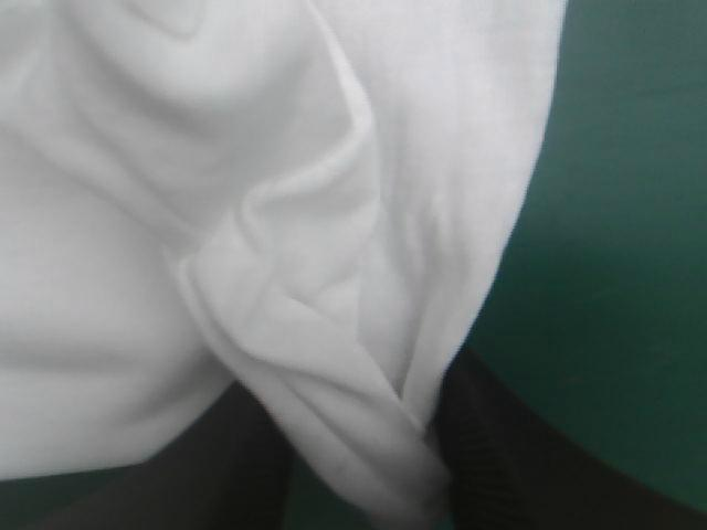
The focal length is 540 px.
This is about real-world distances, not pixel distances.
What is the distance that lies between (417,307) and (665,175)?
5.0 centimetres

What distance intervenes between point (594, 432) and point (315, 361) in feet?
0.196

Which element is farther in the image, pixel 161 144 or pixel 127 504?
pixel 161 144

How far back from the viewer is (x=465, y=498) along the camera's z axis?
97 mm

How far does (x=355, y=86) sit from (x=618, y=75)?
0.141 ft

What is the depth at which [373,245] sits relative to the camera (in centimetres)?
10.6

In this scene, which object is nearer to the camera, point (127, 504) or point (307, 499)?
point (127, 504)

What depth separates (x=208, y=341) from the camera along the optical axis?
110 millimetres

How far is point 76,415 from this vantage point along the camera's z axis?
119 mm

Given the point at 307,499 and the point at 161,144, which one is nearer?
the point at 161,144

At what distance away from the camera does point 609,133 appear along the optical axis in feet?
0.303

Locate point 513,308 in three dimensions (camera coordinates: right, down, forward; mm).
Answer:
(31, 13, 104)

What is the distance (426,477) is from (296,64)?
3.30 inches

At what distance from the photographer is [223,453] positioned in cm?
7.8

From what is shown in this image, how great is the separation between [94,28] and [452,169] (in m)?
0.064

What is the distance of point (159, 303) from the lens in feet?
0.365

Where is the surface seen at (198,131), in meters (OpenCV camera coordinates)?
(-0.027, -0.019, 0.096)

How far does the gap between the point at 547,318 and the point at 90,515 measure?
0.265ft

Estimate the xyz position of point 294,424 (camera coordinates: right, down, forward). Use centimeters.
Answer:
(-1.1, 3.6, 10.6)

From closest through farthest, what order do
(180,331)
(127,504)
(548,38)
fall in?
(127,504)
(548,38)
(180,331)

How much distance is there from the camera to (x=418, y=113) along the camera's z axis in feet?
0.315

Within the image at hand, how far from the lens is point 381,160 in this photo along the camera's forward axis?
3.93 inches

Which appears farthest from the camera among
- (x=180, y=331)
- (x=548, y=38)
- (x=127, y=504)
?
(x=180, y=331)
